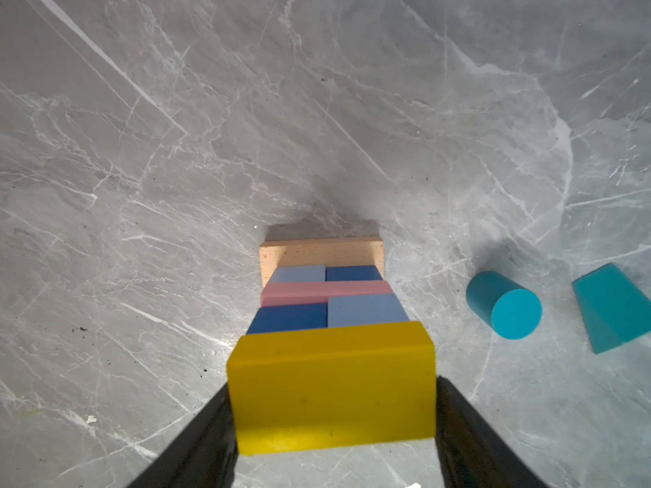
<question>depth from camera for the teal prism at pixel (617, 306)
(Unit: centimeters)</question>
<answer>Around 16.7 centimeters.</answer>
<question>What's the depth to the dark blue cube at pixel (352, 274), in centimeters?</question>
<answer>15.0 centimeters, roughly.</answer>
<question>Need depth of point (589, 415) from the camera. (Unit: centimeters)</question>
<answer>I'd say 20.3 centimeters.</answer>
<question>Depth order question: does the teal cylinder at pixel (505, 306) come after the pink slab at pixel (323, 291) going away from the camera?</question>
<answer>yes</answer>
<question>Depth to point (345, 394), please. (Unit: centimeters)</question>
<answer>Point (345, 394) sits about 8.1 centimeters away.</answer>
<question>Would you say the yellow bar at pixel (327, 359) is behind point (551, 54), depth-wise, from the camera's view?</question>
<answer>no</answer>
